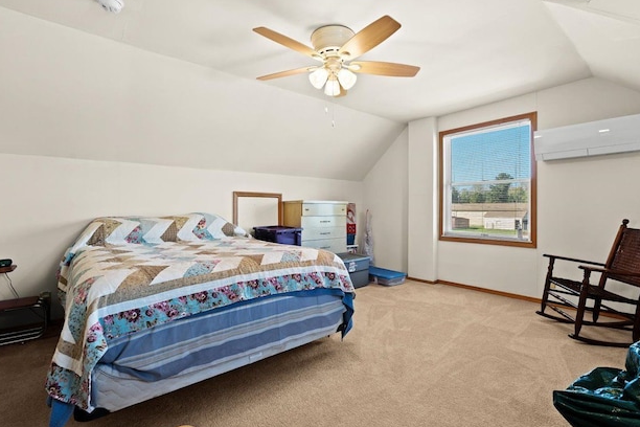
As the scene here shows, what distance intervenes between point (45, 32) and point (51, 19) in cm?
14

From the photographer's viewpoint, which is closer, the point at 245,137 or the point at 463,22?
the point at 463,22

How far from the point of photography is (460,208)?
441 centimetres

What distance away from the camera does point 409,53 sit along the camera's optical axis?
263cm

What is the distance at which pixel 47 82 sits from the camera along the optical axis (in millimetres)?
2514

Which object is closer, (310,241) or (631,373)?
(631,373)

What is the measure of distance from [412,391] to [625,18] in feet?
8.58

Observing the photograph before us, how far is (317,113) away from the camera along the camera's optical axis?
3955 mm

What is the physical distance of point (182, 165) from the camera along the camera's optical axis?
147 inches

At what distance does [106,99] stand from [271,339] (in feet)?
8.64

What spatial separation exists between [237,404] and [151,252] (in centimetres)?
132

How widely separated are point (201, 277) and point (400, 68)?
201 cm

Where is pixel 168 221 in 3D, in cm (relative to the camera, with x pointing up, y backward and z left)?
(-8, -325, 161)

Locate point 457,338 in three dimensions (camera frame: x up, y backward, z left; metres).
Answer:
(-1.08, -2.62, -1.19)

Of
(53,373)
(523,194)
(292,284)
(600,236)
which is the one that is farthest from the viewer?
(523,194)

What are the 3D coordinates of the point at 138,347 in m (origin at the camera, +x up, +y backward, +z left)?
(-0.67, -1.53, 0.91)

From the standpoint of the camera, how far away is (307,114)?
3.91 metres

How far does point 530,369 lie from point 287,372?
1.69 meters

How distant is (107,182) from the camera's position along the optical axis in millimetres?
3258

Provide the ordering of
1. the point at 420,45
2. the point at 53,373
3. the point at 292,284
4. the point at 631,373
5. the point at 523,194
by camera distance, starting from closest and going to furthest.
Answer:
the point at 631,373, the point at 53,373, the point at 292,284, the point at 420,45, the point at 523,194

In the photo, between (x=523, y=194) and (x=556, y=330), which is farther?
(x=523, y=194)

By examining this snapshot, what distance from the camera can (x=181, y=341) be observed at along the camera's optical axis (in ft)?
5.45

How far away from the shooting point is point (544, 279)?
3507 millimetres
